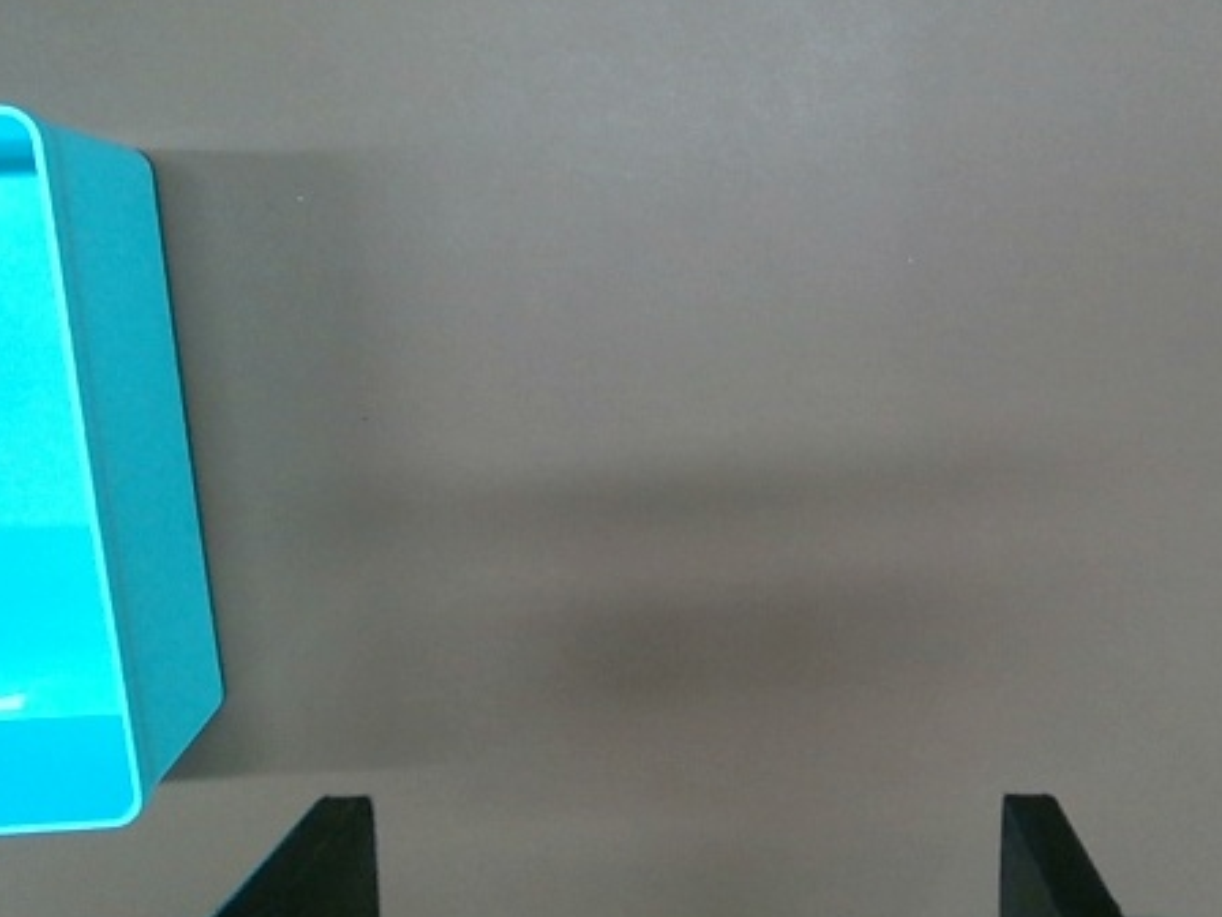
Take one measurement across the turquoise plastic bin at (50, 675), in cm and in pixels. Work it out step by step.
Real size ≈ 31.6 cm
Edge pixels: (49, 126), (49, 828)
Size in the image = 828 − 126 = 702 px
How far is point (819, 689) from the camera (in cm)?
58.8
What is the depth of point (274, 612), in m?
0.573
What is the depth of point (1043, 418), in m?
0.564
